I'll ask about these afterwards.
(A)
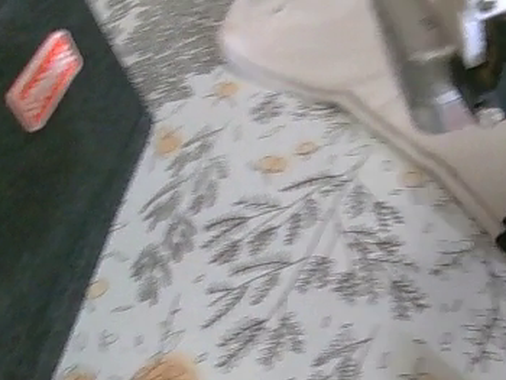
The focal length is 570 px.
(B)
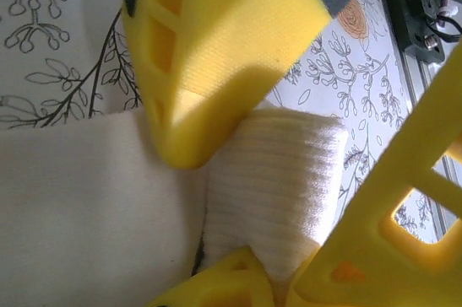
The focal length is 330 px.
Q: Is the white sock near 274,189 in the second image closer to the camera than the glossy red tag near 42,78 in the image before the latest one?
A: Yes.
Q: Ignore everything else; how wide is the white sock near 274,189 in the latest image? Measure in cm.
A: 3.9 cm.
